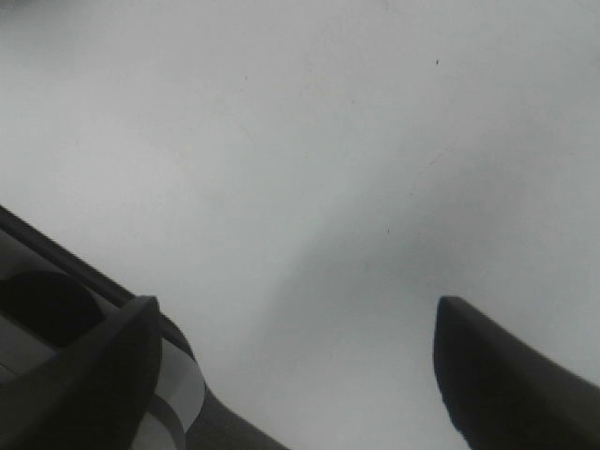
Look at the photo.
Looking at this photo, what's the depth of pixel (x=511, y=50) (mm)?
I'd say 279 mm.
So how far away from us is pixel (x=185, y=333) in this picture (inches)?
Looks like 10.7 in.
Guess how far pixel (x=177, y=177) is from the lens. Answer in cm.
Somewhere near 26.9 cm.
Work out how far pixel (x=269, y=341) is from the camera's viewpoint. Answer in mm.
About 275 mm.
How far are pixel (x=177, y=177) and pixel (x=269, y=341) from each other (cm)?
Estimated: 10.9 cm.
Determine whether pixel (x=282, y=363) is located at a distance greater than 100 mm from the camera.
Yes
